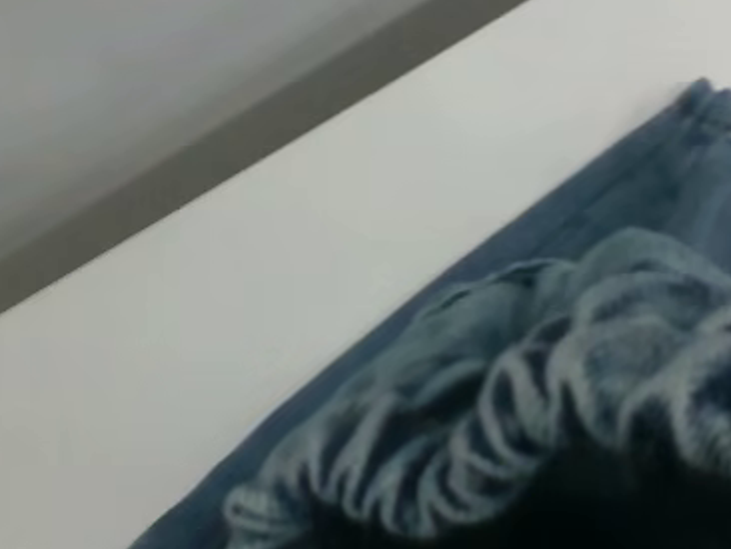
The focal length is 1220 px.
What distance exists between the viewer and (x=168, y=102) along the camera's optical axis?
1.889 ft

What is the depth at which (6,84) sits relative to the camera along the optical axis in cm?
49.4

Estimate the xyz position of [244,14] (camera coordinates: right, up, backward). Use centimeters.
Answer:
(-5.4, 11.7, -55.8)

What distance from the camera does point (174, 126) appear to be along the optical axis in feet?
1.945

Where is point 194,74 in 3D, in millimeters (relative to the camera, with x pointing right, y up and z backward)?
(-79, 92, -572)

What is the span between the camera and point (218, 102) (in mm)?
600

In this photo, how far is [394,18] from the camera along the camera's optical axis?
25.47 inches

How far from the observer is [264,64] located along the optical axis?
60.1cm

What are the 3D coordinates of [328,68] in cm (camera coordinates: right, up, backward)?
(-1.9, 10.7, -63.9)

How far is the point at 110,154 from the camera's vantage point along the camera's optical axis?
57.8 cm

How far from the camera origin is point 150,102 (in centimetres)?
56.7

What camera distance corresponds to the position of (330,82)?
0.648 meters
